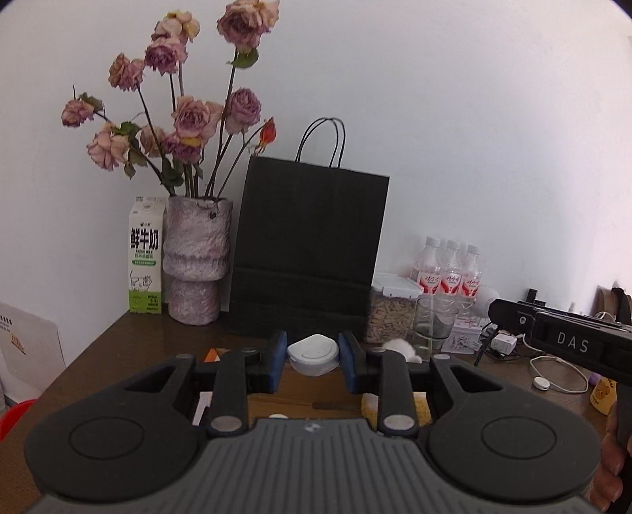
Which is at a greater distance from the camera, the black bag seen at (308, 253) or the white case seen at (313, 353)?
My answer is the black bag.
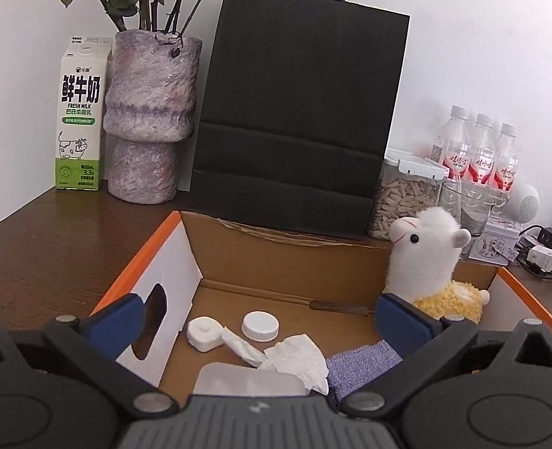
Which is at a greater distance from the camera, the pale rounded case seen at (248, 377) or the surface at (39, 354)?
My answer is the pale rounded case seen at (248, 377).
